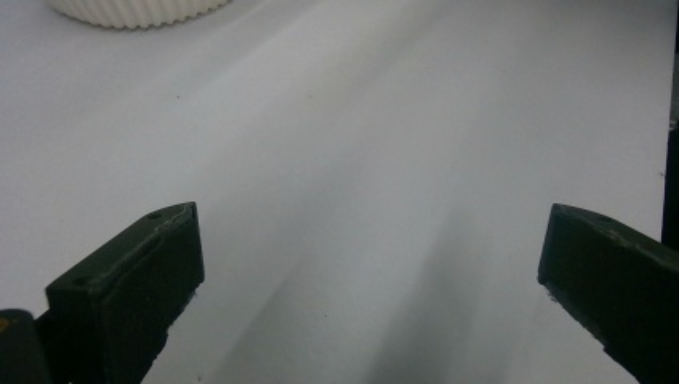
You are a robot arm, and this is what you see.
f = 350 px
excess range of the spot at <452, 128> relative to the spot at <431, 296> ... 4.9 cm.
farther-by the spot at <228, 92> vs the spot at <649, 352> ... 12.2 cm.
far object the spot at <385, 136> vs the spot at <649, 18> ... The spot at <649, 18>.
the spot at <620, 116> depth value ... 19.5 cm.
Distance (the spot at <620, 116>, the spot at <385, 136>) ... 13.9 cm.
